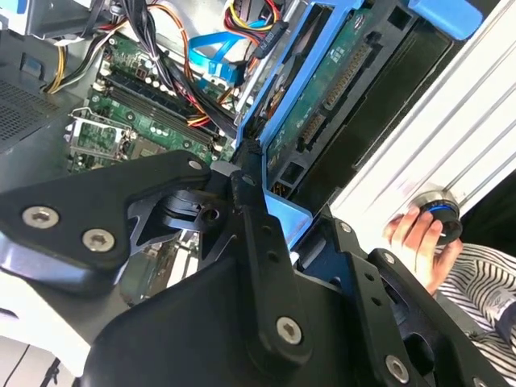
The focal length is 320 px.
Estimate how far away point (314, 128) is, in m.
0.118
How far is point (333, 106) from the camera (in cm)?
11.3
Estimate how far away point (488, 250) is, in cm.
64.5
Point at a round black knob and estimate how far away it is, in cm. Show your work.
Pixel: (445, 210)
Endpoints: (434, 201), (455, 239)
Apparent size = √((455 − 434)² + (239 − 201)²) = 43 px
Physical size ≈ 5.9 cm
Depth = focal length × physical size / apparent size = 320 × 5.9 / 43 = 43.9 cm
